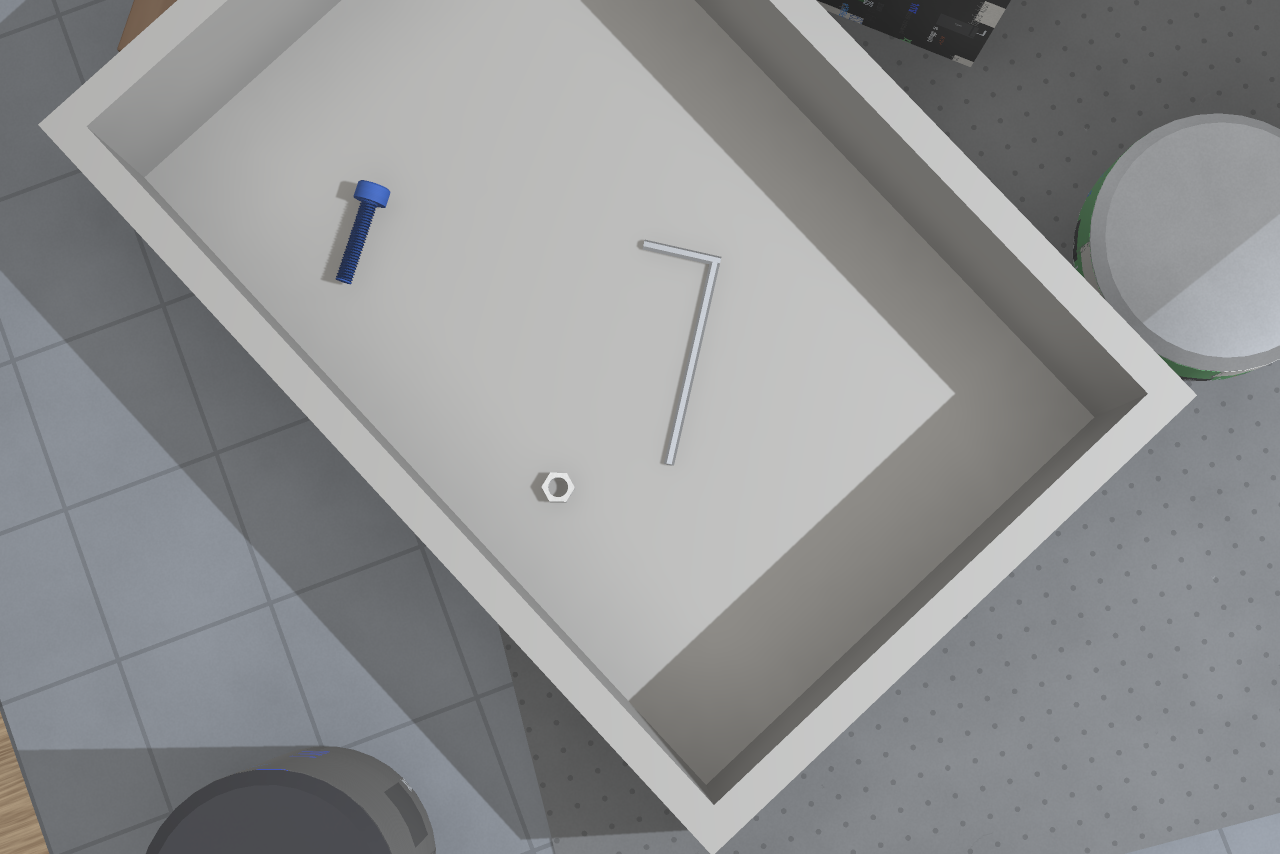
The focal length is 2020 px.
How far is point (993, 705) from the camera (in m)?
0.673
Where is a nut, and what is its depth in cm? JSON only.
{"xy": [550, 480], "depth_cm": 67.2}
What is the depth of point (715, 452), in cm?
67.8
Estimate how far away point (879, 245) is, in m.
0.685
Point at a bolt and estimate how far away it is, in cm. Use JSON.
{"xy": [361, 225], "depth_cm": 67.8}
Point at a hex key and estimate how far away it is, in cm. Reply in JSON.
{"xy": [696, 335], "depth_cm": 67.9}
